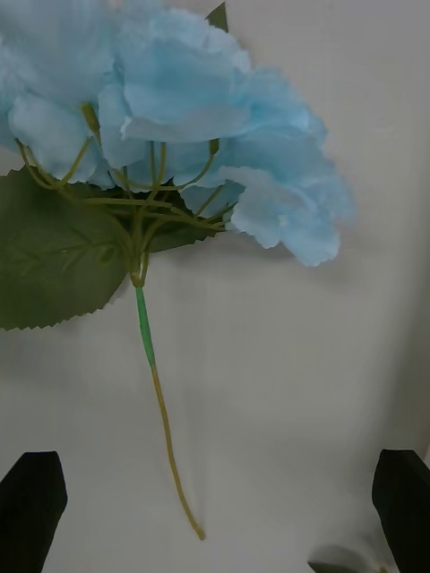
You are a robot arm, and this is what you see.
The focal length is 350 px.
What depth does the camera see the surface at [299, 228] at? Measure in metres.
About 0.133m
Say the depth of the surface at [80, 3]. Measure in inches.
About 3.7in
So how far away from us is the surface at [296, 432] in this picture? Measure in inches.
About 8.5in
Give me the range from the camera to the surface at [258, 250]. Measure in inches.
About 7.5in
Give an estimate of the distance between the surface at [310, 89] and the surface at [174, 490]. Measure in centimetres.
About 25.5cm
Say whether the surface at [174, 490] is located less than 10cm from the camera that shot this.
No
